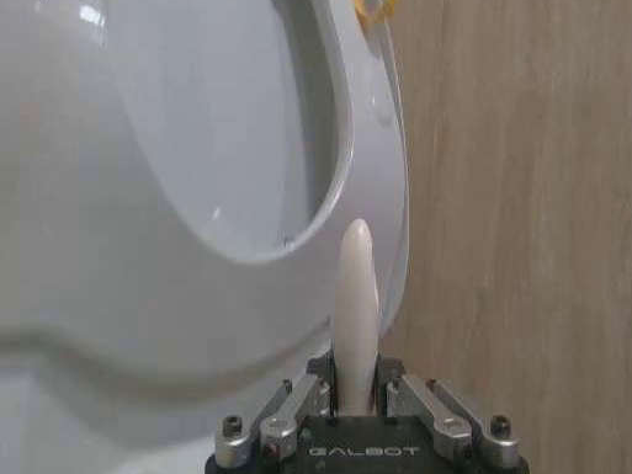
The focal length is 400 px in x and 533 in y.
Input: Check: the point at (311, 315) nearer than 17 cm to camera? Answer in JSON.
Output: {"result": false}
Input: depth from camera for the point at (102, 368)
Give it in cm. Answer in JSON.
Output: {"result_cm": 21.5}
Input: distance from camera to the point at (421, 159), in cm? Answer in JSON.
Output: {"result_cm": 78.0}
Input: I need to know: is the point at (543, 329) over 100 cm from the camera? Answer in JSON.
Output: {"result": false}
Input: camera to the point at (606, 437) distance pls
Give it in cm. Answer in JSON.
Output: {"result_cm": 54.5}
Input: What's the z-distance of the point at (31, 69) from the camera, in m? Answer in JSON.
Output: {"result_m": 0.183}
